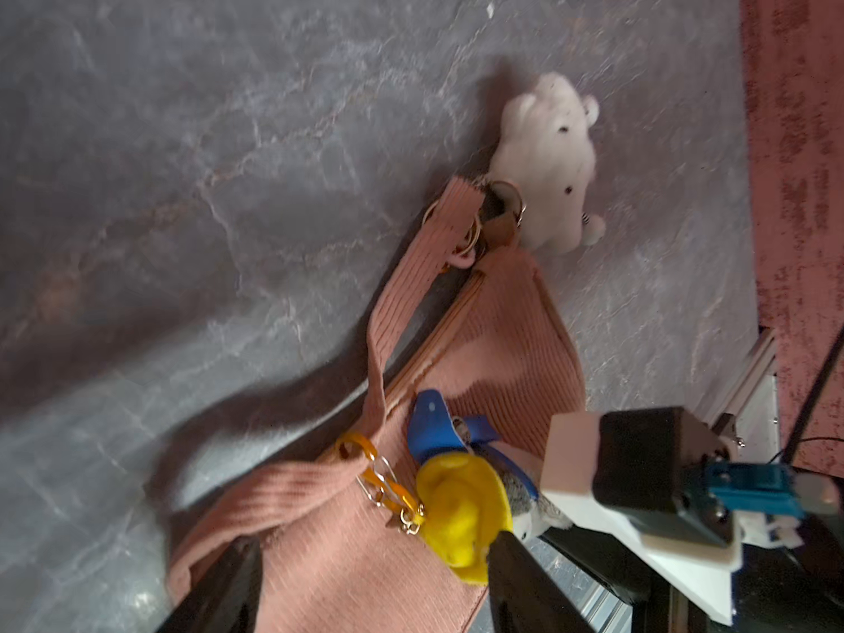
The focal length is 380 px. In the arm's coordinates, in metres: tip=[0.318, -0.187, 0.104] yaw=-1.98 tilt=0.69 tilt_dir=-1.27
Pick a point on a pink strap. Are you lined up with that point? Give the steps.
Pink strap: pixel (281, 489)
Where the gripper would land if lowered vertically: (284, 465)
Offset right in the picture ≈ -0.002 m
Offset up in the picture ≈ -0.008 m
Picture right, in the arm's axes = (cos(yaw), sin(yaw)) = (cos(-1.98), sin(-1.98)) = (-0.398, -0.917)
Picture up, in the arm's axes = (-sin(yaw), cos(yaw)) = (0.917, -0.398)
Move = offset right · picture right + offset up · picture up = -0.002 · (-0.398, -0.917) + (-0.008) · (0.917, -0.398) = (-0.007, 0.005) m
Goal = tip + move = (0.318, -0.187) + (-0.007, 0.005) = (0.311, -0.182) m
Distance to move = √((-0.007)² + 0.005²) = 0.009 m
Lined up (within 0.02 m)? 0.009 < 0.02, so yes
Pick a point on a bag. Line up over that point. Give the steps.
Bag: pixel (368, 607)
Where the gripper would land if lowered vertically: (284, 465)
Offset right in the picture ≈ 0.045 m
Offset up in the picture ≈ -0.080 m
Picture right, in the arm's axes = (cos(yaw), sin(yaw)) = (cos(-1.98), sin(-1.98)) = (-0.398, -0.917)
Picture up, in the arm's axes = (-sin(yaw), cos(yaw)) = (0.917, -0.398)
Move = offset right · picture right + offset up · picture up = 0.045 · (-0.398, -0.917) + (-0.080) · (0.917, -0.398) = (-0.091, -0.009) m
Goal = tip + move = (0.318, -0.187) + (-0.091, -0.009) = (0.227, -0.196) m
Distance to move = √((-0.091)² + (-0.009)²) = 0.091 m
Lined up before moving (within 0.02 m)? 0.091 ≥ 0.02, so no
